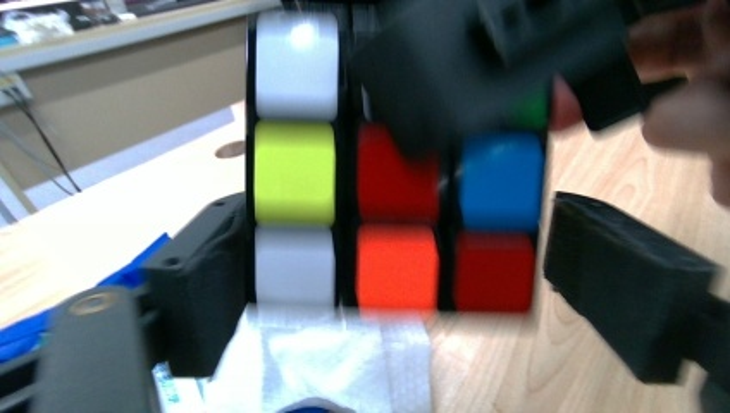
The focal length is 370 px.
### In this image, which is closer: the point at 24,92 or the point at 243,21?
The point at 24,92

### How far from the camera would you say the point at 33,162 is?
Approximately 1.23 m

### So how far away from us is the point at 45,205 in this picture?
Approximately 1.29 m

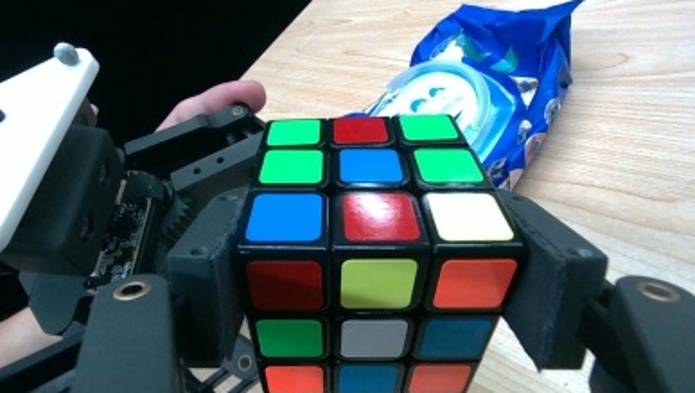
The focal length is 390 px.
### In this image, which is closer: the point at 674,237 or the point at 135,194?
The point at 135,194

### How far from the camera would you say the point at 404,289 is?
Approximately 0.08 m

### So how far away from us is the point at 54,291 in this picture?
Approximately 0.13 m

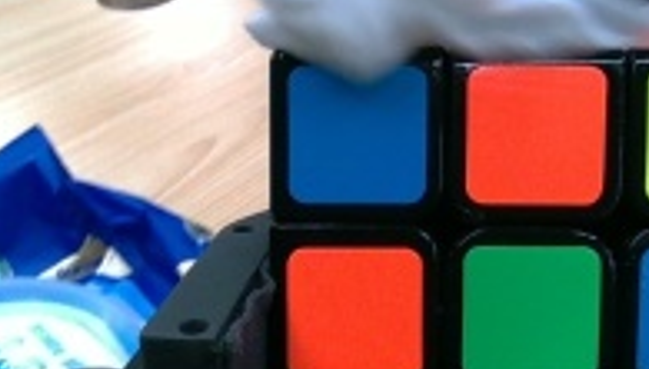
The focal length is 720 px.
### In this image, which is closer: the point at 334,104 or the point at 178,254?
The point at 334,104

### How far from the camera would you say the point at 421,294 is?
Approximately 0.08 m

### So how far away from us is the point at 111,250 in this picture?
Approximately 0.26 m

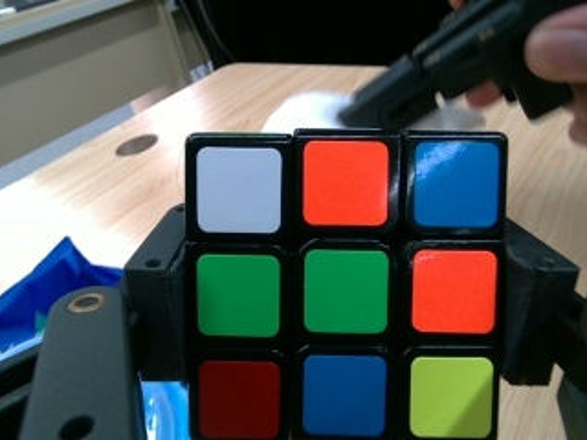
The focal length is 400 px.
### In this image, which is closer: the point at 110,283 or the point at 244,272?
The point at 244,272

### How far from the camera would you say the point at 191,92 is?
Approximately 0.56 m

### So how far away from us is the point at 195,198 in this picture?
Approximately 0.08 m

